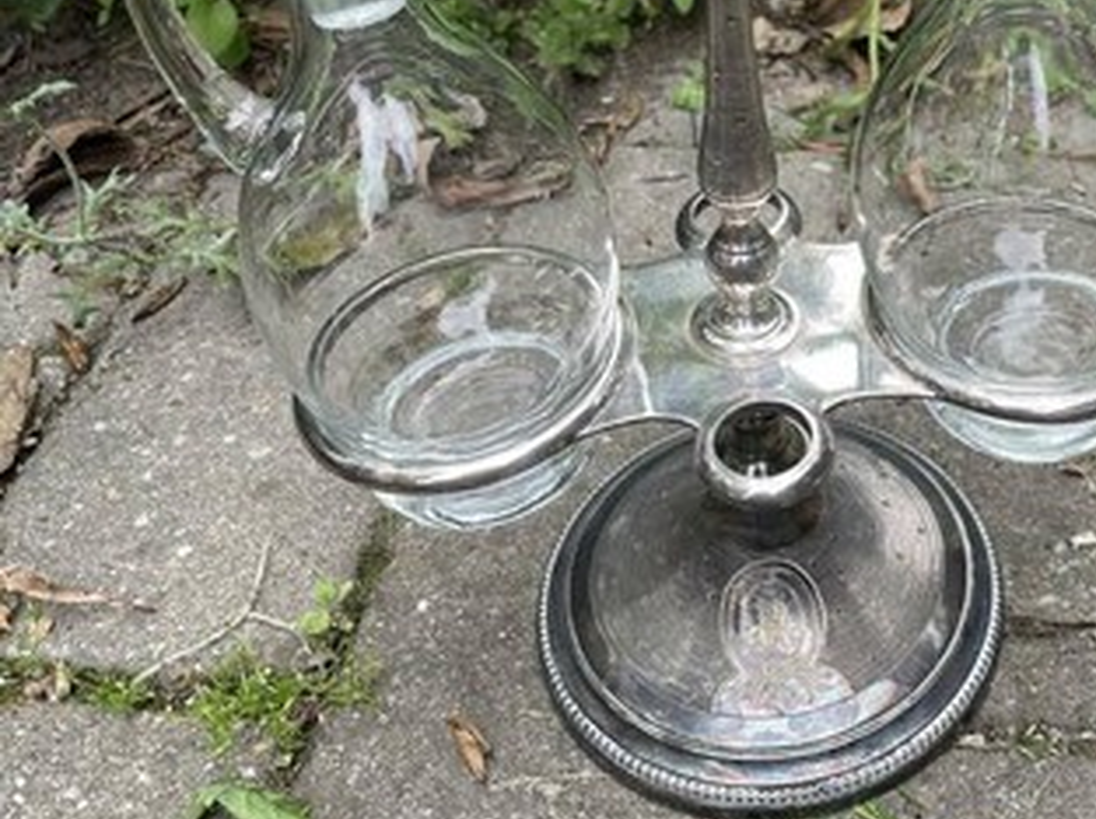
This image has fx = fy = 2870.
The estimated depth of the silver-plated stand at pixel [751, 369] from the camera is 63.4 cm.
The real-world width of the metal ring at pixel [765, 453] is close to 2.9 cm.
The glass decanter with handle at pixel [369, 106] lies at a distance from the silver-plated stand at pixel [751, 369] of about 10.3 cm.
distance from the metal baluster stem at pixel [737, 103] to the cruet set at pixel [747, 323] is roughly 5.8 cm
